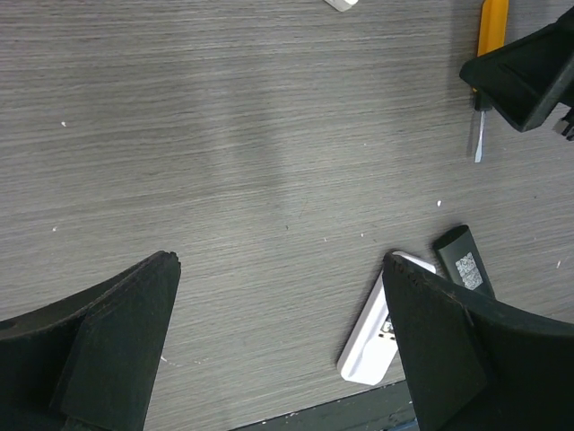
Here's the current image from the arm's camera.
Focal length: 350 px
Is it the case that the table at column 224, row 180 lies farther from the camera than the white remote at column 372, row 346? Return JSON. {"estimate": false}
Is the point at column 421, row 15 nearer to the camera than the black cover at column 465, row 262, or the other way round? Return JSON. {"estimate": "point at column 421, row 15"}
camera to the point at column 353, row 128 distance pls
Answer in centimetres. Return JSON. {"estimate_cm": 28.1}
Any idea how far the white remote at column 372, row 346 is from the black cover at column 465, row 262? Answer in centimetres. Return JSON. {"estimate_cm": 11.7}
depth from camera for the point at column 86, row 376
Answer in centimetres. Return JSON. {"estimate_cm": 8.0}
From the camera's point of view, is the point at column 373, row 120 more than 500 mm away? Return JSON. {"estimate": false}
